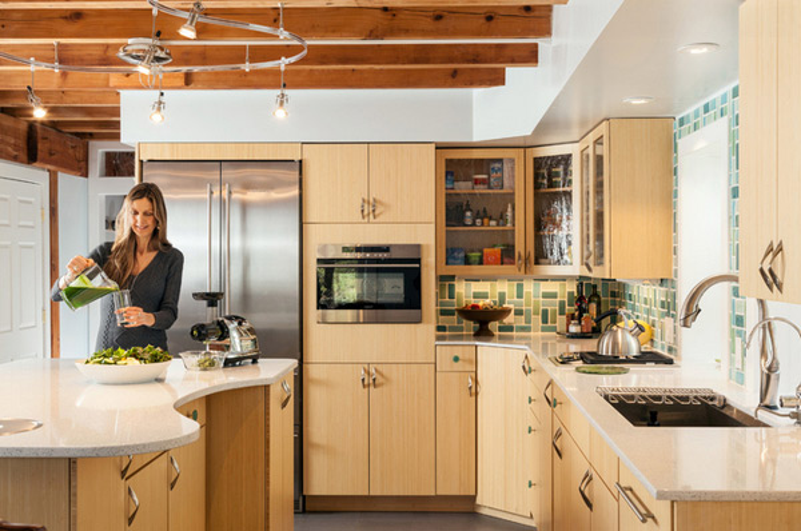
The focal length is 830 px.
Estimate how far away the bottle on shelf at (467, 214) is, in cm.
503.9
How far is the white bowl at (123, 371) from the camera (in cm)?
292.0
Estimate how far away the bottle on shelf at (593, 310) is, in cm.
515.6
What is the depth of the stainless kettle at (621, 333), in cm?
369.5
